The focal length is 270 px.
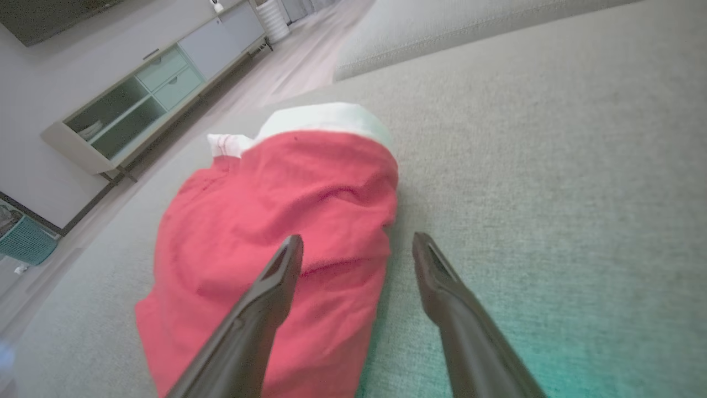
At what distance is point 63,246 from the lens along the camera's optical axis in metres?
1.574

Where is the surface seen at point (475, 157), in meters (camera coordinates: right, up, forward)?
(0.069, 0.036, 0.154)

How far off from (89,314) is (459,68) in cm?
40.7

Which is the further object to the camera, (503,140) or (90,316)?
(90,316)

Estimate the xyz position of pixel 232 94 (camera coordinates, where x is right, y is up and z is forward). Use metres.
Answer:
(-0.993, 1.037, 2.210)

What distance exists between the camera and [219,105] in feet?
7.035

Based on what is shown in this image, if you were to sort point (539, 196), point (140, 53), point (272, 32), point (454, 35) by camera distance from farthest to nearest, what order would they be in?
point (272, 32) → point (140, 53) → point (454, 35) → point (539, 196)

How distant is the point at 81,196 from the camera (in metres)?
1.736

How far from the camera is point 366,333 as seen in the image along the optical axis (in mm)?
111

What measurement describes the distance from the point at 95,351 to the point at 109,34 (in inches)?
104.53

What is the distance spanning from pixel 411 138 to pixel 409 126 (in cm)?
1.6

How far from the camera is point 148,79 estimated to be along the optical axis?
178.9cm

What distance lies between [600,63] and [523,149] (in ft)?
0.294

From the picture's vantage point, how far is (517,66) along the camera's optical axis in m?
0.197

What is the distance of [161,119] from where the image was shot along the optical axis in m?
1.881

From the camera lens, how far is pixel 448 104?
198mm

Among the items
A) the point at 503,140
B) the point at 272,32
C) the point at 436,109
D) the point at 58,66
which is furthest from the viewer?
the point at 272,32

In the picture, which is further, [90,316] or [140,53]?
[140,53]

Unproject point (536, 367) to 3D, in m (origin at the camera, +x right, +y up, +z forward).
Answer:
(0.061, -0.049, 0.089)

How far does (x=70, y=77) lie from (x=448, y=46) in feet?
7.973

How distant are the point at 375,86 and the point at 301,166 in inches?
7.85

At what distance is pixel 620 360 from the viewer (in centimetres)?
8.1

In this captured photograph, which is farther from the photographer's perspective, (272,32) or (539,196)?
(272,32)
